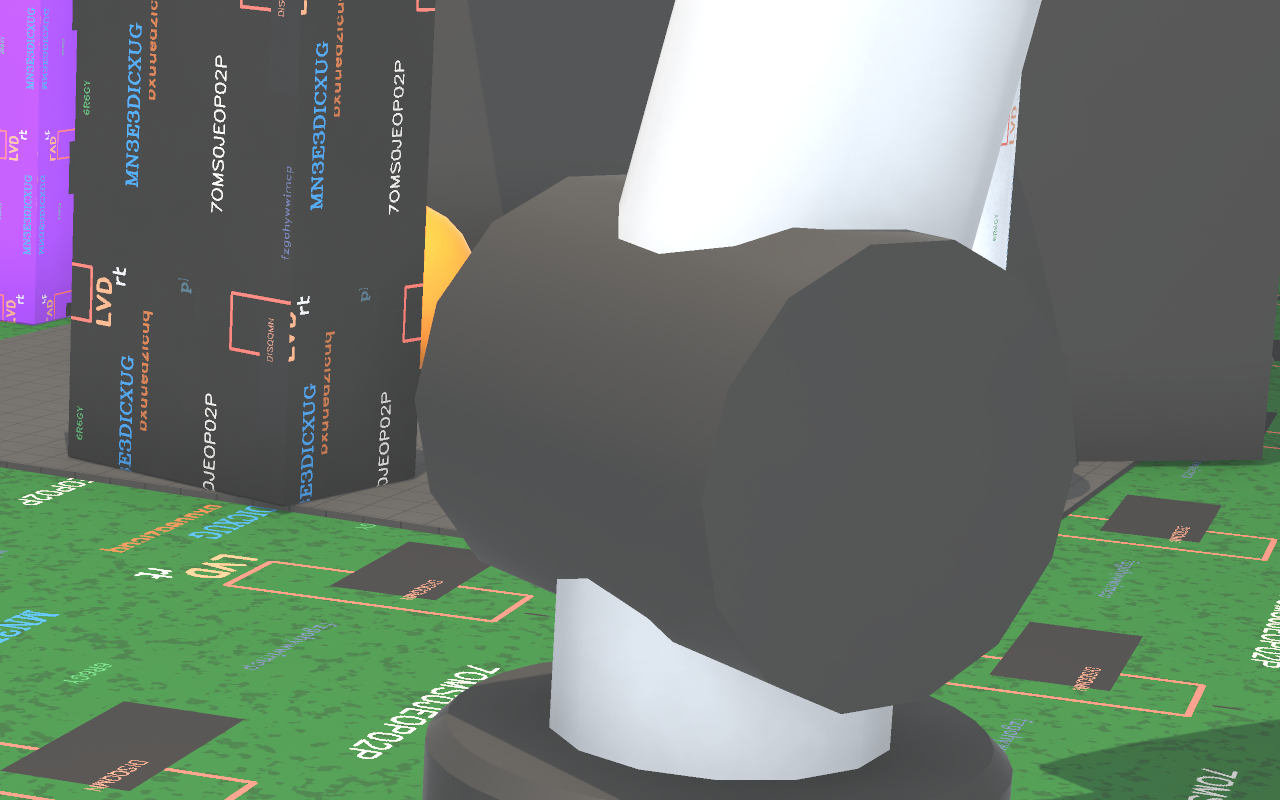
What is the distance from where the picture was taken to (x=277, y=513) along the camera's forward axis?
36.01 inches

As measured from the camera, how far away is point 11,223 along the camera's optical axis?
120.3 cm

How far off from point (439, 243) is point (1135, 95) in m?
0.26

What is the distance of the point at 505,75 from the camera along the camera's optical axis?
145.3 cm

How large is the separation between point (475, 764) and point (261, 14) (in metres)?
0.38

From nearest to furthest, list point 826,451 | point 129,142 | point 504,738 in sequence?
point 826,451 → point 504,738 → point 129,142

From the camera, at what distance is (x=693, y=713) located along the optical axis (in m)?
0.57

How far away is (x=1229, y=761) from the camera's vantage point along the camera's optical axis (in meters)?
0.72

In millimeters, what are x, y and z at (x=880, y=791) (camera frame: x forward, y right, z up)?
(569, 45, -73)

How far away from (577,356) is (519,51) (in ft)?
2.97

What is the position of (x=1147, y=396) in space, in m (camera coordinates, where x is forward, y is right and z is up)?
(1.051, 0.174, 0.001)

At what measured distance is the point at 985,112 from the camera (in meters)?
0.57

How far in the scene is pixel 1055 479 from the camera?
1.895ft

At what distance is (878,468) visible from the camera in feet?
1.81

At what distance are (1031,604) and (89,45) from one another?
333mm

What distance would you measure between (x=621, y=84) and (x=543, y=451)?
0.92 metres

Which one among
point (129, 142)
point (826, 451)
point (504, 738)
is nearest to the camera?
point (826, 451)

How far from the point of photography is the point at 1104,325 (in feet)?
3.41

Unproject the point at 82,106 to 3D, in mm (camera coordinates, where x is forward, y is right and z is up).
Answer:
(942, -171, 90)

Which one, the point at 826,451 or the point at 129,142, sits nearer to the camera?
the point at 826,451

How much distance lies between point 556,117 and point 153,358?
0.55 metres

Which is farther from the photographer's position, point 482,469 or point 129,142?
point 129,142

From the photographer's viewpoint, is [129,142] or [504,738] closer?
[504,738]
